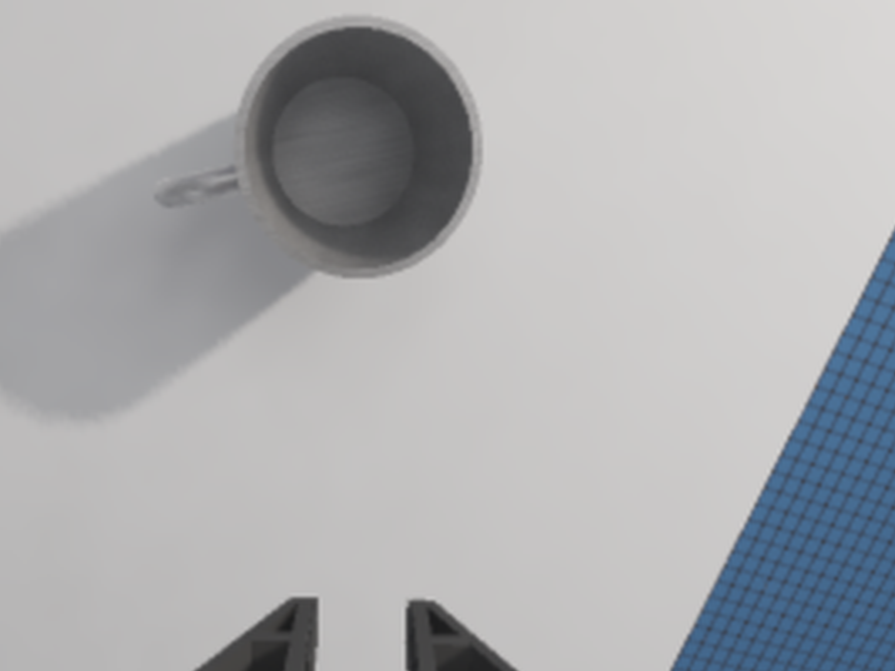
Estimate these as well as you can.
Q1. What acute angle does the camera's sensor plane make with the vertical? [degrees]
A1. 73

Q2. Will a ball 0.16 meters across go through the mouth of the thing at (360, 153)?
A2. no

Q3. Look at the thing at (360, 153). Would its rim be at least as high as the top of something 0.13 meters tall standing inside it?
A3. no

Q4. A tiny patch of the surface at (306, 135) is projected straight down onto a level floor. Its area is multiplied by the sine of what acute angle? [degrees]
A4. 90

